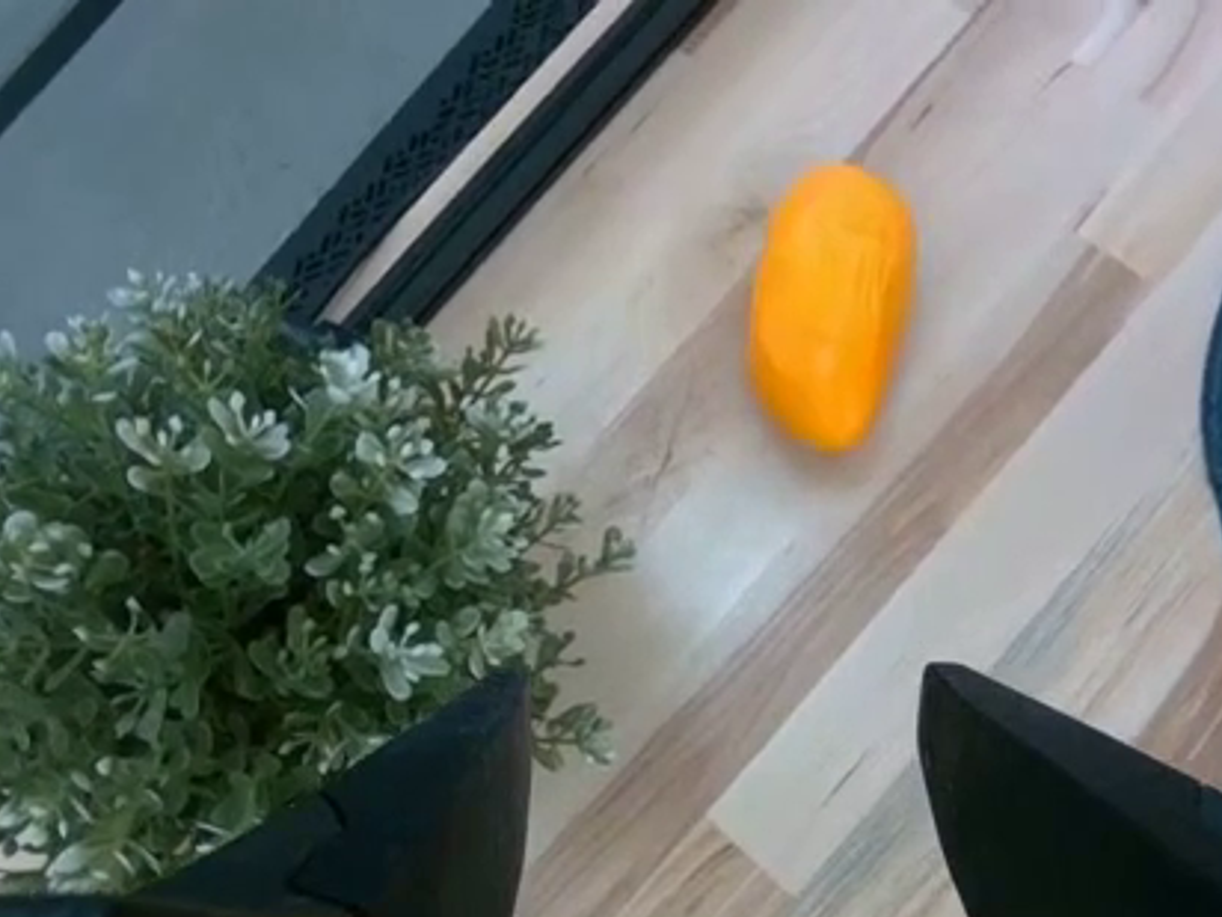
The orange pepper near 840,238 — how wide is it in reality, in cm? Approx. 6 cm.
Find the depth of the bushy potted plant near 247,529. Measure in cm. Approx. 20 cm.
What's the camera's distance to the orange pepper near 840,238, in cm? Approx. 35 cm.
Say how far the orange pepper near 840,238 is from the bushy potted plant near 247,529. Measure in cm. Approx. 24 cm.
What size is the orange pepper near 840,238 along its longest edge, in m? Approx. 0.10 m.
